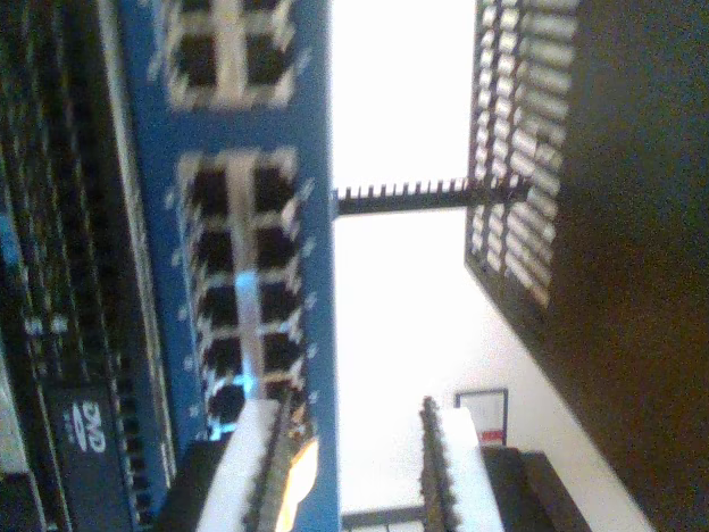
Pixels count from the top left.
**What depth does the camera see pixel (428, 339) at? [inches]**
116.7 inches.

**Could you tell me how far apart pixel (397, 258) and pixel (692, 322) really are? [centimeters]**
246.6 centimeters.

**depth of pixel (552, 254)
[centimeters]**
42.4 centimeters.

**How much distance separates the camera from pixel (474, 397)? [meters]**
3.152 meters.

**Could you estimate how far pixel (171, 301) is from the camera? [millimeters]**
169 millimeters.

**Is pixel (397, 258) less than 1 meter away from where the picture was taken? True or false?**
False.

